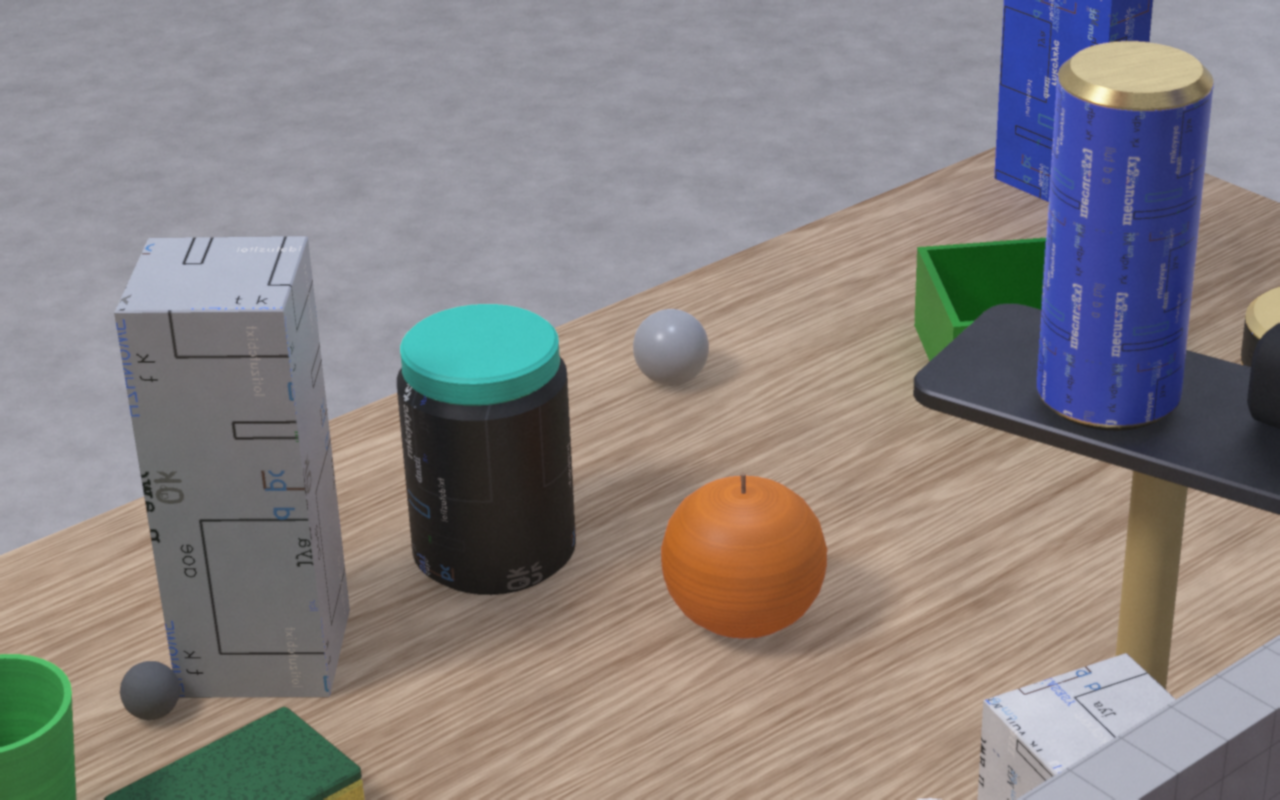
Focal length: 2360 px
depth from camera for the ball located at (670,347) 1.30 m
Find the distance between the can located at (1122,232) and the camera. 0.82 m
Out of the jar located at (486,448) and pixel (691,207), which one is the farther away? Pixel (691,207)
